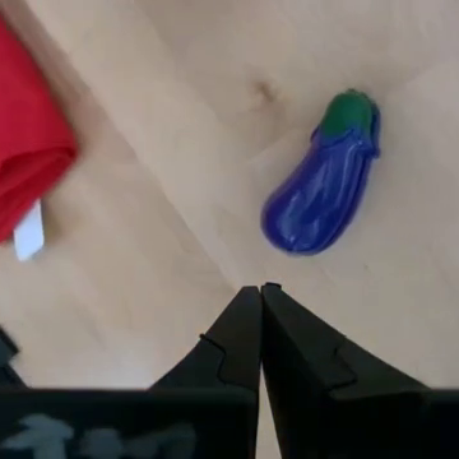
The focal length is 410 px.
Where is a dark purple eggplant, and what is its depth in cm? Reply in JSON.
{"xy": [324, 191], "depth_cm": 16.5}
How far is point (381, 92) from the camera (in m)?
0.172
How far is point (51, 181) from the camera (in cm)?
22.4
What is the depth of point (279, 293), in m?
0.099
